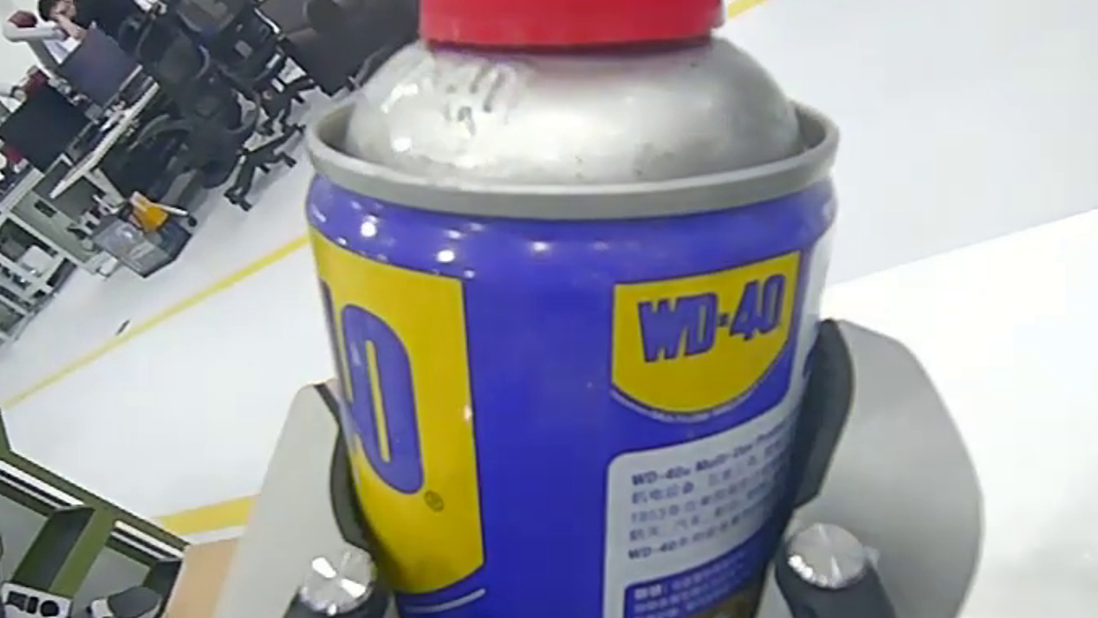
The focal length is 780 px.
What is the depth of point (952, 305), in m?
0.555
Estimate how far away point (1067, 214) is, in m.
1.300
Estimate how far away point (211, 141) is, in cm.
447.8
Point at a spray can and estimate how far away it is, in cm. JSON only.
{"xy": [570, 219], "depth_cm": 7.4}
